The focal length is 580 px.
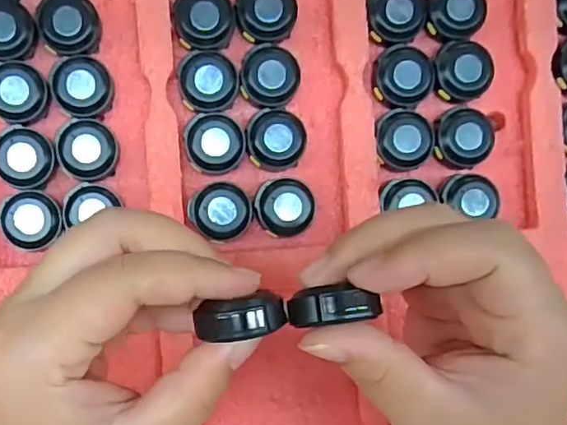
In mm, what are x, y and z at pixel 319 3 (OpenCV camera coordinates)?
(17, -106, 315)

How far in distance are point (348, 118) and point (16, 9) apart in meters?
0.171

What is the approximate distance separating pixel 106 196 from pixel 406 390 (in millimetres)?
174

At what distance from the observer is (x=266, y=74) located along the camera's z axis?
0.295 m

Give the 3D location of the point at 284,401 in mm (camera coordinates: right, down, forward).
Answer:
(0, 98, 295)

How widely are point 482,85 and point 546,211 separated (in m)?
0.071

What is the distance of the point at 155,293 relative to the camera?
0.542 feet

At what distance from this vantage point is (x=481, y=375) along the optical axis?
7.42 inches

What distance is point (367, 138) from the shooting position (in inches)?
11.88

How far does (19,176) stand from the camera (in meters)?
0.269

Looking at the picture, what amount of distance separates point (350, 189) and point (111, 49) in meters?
0.139

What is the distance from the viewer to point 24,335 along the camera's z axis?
15.5 centimetres

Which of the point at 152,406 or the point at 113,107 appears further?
the point at 113,107

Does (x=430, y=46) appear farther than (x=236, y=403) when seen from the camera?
Yes

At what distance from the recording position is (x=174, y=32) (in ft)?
0.959

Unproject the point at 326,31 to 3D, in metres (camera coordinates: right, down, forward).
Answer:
(0.020, -0.091, 0.314)

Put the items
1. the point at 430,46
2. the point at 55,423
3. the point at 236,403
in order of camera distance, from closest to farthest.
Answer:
the point at 55,423, the point at 236,403, the point at 430,46

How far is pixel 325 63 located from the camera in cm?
31.4

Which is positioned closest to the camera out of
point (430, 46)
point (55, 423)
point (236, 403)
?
point (55, 423)

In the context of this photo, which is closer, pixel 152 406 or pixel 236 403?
pixel 152 406

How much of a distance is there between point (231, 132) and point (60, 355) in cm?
16.1

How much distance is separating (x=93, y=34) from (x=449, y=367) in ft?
0.720

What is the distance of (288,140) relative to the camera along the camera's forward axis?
294mm
